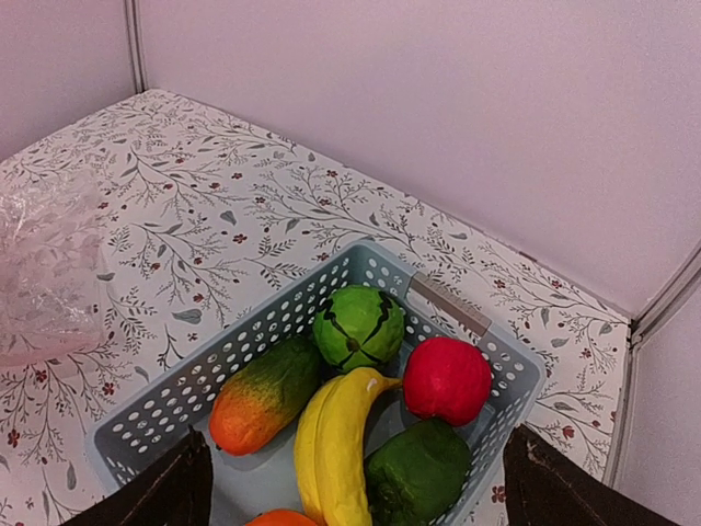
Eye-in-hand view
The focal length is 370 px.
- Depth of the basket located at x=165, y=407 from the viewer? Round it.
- About 24 centimetres.
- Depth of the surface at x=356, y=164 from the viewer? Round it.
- About 60 centimetres.
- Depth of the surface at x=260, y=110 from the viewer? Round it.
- About 65 centimetres.
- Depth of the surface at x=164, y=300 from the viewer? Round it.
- About 37 centimetres.
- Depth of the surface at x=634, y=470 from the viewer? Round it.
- About 28 centimetres.
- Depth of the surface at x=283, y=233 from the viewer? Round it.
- About 46 centimetres.
